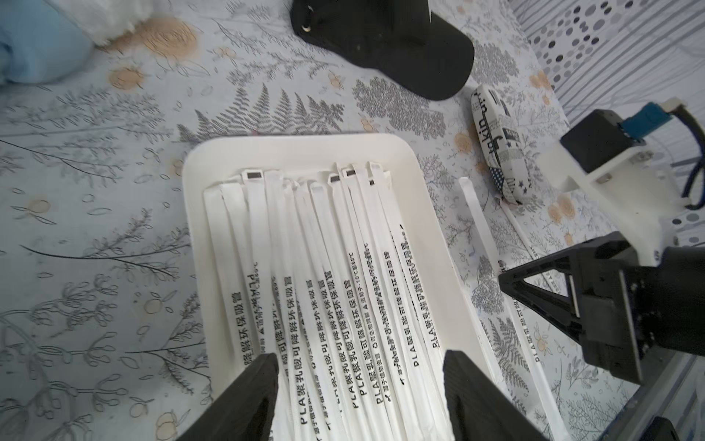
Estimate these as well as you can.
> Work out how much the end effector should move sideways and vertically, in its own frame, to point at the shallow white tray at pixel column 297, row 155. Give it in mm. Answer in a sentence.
Move the gripper 49 mm left and 41 mm up.
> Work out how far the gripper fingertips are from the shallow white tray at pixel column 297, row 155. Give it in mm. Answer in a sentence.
Distance is 159 mm.
